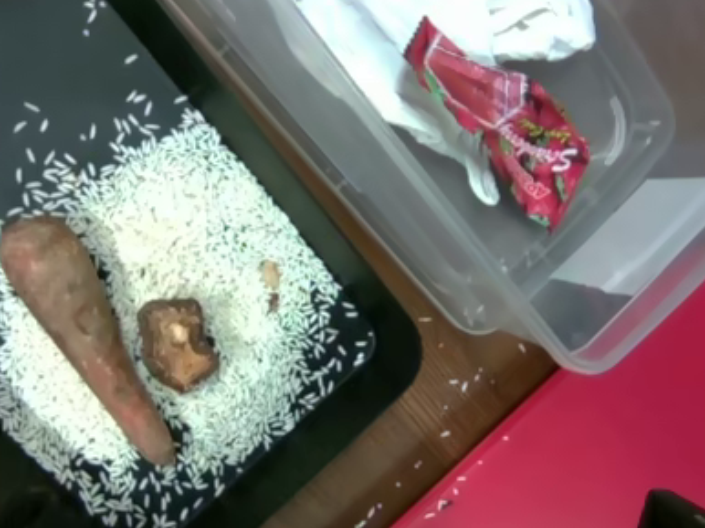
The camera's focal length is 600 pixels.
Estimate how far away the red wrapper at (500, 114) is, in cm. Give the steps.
Physical size ≈ 3.7 cm
Edges: (478, 133), (538, 84)
Size in pixels = √((538 - 478)² + (133 - 84)²) = 77 px
Depth = focal length × physical size / size in pixels = 600 × 3.7 / 77 = 28.8 cm
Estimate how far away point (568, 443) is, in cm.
36.2
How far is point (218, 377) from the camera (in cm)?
29.6
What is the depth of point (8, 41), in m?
0.256
